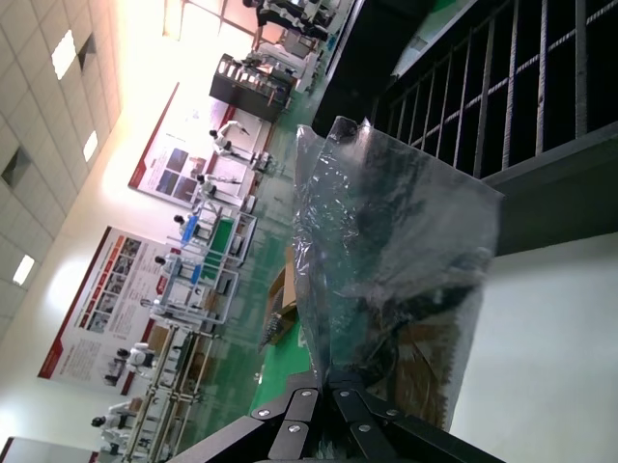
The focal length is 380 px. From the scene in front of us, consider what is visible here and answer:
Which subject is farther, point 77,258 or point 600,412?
point 77,258

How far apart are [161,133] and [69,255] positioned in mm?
2954

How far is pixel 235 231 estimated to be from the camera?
21.879 ft

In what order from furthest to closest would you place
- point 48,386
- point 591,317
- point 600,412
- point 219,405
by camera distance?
1. point 48,386
2. point 219,405
3. point 591,317
4. point 600,412

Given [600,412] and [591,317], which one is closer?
[600,412]

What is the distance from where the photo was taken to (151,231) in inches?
291.81

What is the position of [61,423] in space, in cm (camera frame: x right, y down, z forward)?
(-417.0, 330.9, 637.4)

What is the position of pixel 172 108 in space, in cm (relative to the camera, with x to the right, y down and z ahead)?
(-283.7, -256.8, 798.7)

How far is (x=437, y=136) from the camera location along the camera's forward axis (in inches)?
21.39

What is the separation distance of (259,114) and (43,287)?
5364 millimetres

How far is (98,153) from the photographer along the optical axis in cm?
727.1

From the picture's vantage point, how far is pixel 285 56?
6.58 meters

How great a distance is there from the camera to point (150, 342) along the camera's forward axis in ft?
21.20

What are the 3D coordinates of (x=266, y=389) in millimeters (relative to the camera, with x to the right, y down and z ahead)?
(-131, 530, 1255)

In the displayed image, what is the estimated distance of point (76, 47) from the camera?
5.33m

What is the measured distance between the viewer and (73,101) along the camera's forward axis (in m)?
5.73

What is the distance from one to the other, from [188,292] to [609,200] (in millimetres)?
6770

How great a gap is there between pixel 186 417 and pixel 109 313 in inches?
93.14

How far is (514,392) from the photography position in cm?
43.1

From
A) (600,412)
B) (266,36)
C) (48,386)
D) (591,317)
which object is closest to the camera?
(600,412)

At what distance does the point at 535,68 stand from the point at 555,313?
273mm

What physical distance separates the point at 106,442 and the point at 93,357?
1.45m

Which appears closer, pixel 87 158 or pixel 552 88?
pixel 552 88
